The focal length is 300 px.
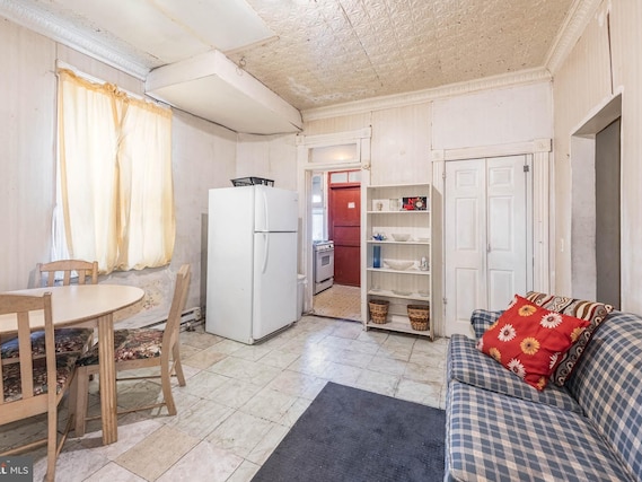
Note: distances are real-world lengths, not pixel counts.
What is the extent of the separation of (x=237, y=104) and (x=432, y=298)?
3089 millimetres

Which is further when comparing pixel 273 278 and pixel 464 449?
pixel 273 278

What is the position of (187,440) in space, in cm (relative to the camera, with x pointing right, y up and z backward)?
(-78, -117, -175)

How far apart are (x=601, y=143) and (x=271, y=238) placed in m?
2.98

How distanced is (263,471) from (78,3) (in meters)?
3.23

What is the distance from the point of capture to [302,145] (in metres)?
4.18

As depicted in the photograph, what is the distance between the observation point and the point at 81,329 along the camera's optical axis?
211 cm

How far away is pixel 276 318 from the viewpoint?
3441 mm

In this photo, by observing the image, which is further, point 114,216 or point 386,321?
point 386,321

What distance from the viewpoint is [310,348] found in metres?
3.12

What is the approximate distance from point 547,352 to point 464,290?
76.7 inches

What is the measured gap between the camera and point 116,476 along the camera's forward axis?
58.0 inches

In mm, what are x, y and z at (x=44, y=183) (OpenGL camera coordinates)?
(-2149, 447, -2296)

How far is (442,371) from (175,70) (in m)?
3.71

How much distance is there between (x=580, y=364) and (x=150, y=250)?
3460 millimetres

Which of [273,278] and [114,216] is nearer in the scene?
[114,216]

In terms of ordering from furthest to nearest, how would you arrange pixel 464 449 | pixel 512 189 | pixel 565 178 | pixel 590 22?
1. pixel 512 189
2. pixel 565 178
3. pixel 590 22
4. pixel 464 449

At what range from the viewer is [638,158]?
5.25 feet

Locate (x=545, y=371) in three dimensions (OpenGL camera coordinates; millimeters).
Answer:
(1128, -659, -1533)

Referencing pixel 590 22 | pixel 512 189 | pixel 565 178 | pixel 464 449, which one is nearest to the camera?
pixel 464 449

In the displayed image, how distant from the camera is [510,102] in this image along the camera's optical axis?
3228 mm

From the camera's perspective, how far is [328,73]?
3.19 m

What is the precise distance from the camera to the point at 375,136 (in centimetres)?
383
